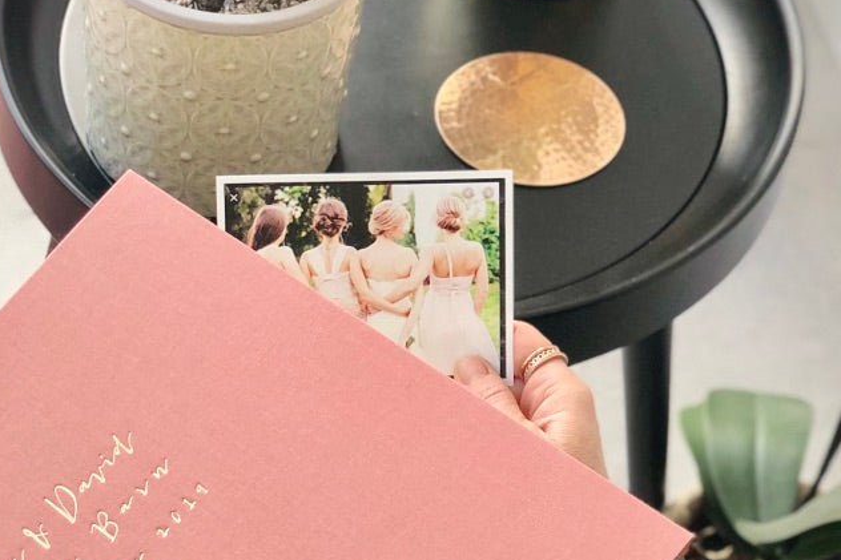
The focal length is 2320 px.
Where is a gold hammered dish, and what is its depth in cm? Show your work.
Pixel: (531, 117)
Opposite edges: (435, 101), (623, 135)
Apparent span = √((623 − 435)² + (135 − 101)²) = 191 px
Actual span ≈ 11.0 cm
Distance from the camera = focal length × actual span / apparent span = 2320 × 11.0 / 191 = 133.6 cm
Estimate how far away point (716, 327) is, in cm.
188.7
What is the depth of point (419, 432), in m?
1.037
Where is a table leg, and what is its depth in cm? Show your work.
Pixel: (648, 413)
Opposite edges: (647, 502), (654, 333)
Apparent span = √((654 − 647)² + (502 − 333)²) = 169 px
Actual span ≈ 11.4 cm
Distance from the camera = focal length × actual span / apparent span = 2320 × 11.4 / 169 = 156.5 cm
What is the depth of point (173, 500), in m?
1.033
